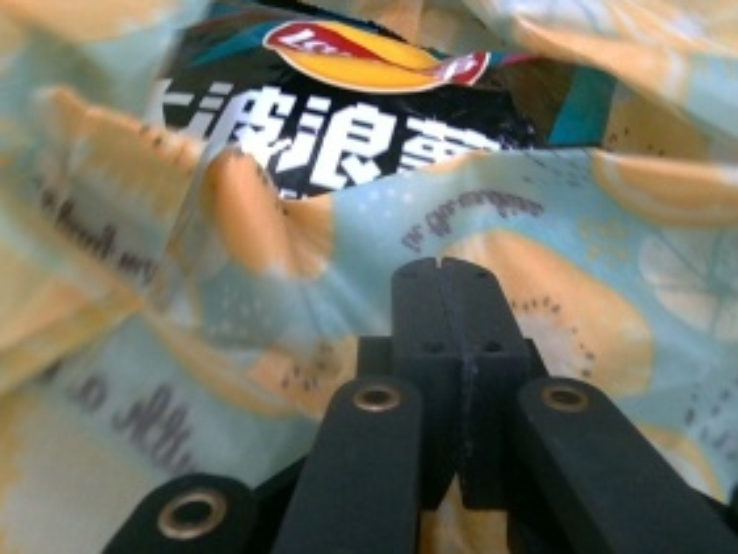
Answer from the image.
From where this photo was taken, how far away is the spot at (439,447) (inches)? It's roughly 3.2 inches from the lens.
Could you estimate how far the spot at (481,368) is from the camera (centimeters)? The depth is 7.8 centimeters.
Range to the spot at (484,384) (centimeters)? Roughly 7.9 centimeters from the viewpoint.
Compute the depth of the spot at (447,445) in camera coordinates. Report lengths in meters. Close to 0.081 meters.
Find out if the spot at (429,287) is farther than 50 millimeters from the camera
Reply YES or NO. YES
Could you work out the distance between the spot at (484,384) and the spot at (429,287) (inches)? About 1.0 inches apart.
